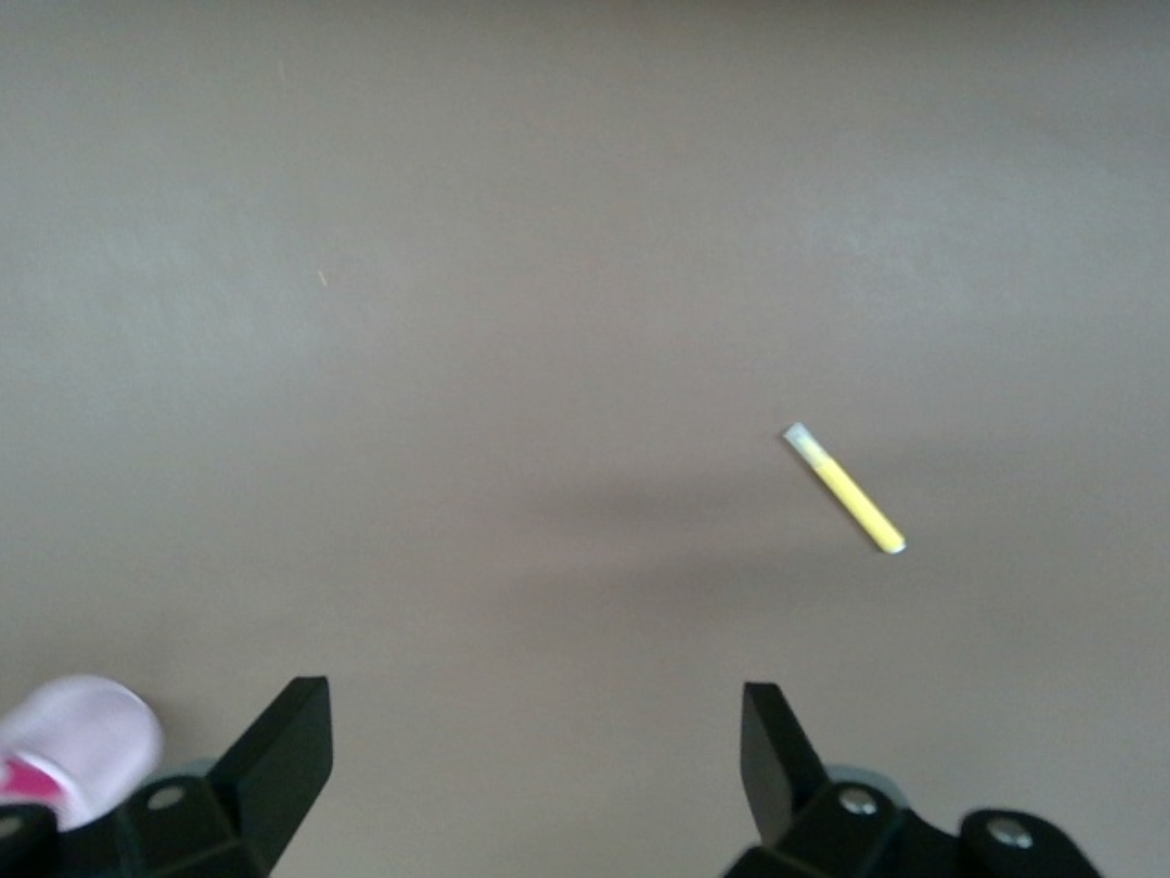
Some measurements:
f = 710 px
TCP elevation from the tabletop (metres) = 0.345
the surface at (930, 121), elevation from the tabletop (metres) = 0.000
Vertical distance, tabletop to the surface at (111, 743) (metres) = 0.039
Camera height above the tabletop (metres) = 0.502
